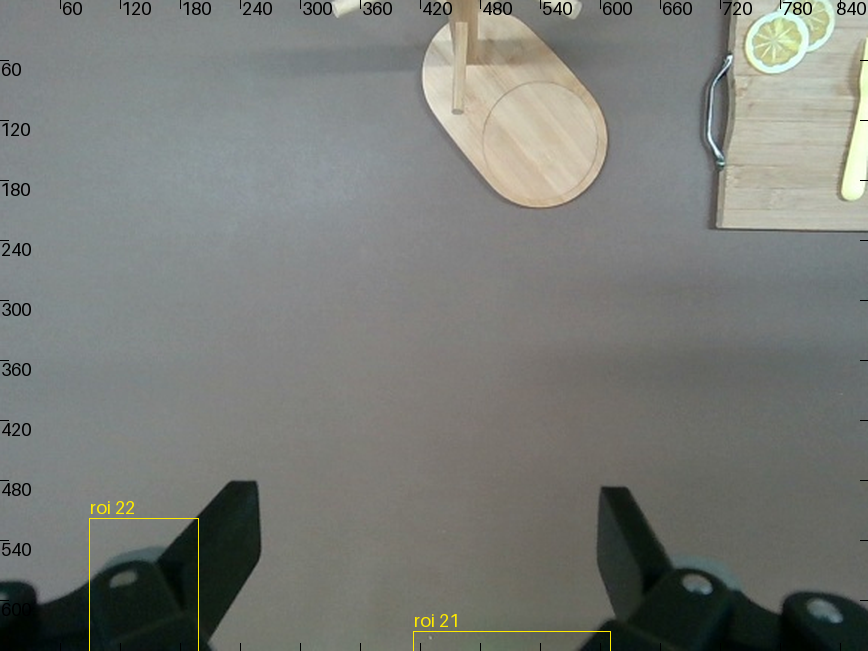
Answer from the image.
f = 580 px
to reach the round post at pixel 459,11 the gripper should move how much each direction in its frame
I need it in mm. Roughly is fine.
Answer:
Right 4mm; up 258mm; forward 298mm.
